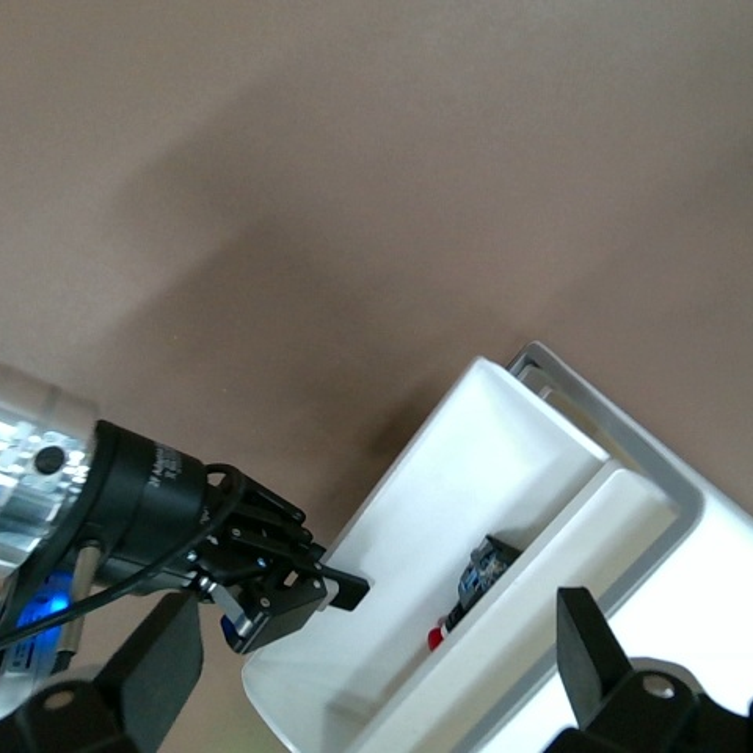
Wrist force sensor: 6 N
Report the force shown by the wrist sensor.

6 N

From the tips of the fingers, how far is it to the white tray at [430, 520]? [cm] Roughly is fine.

My estimate: 22 cm.

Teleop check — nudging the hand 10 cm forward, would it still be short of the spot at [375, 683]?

Yes.

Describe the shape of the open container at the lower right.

Rectangular with rounded corners

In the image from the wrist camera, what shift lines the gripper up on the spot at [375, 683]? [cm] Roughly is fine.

2 cm left and 18 cm down, roughly.

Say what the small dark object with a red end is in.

The white container

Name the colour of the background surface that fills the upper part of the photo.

The background surface is brown.

